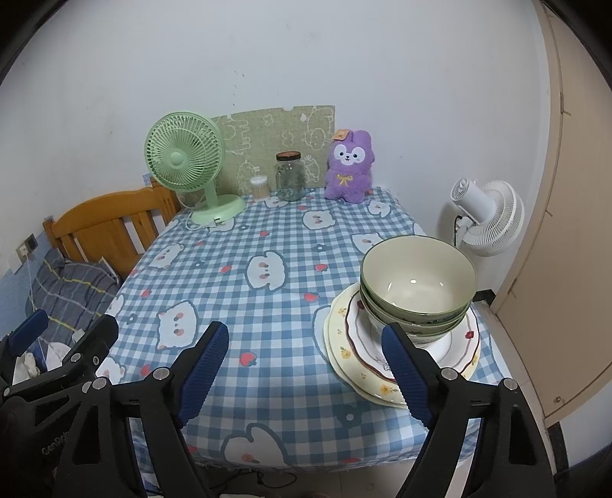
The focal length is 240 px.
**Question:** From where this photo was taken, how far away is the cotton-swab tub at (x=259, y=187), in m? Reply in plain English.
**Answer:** From where the picture was taken, the cotton-swab tub at (x=259, y=187) is about 0.663 m away.

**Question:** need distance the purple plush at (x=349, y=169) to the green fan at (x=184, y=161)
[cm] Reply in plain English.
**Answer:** Between the purple plush at (x=349, y=169) and the green fan at (x=184, y=161), the distance is 42.9 cm.

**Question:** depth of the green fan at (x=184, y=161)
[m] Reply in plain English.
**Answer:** The range from the camera to the green fan at (x=184, y=161) is 0.457 m.

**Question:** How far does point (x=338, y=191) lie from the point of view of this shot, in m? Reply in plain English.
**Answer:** The camera is separated from point (x=338, y=191) by 0.645 m.

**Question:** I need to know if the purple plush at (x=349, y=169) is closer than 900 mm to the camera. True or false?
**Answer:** true

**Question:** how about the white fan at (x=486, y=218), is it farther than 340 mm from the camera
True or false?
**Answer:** true

